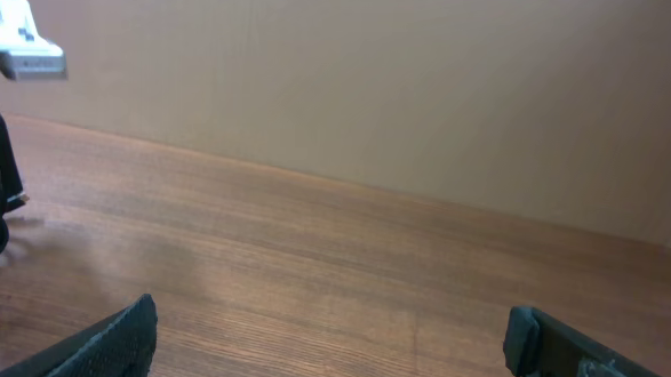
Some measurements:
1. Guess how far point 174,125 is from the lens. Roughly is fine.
64cm.
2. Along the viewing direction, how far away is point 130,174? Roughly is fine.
53cm.
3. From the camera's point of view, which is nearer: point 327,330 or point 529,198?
Point 327,330.
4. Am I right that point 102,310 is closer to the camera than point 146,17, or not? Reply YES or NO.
YES.
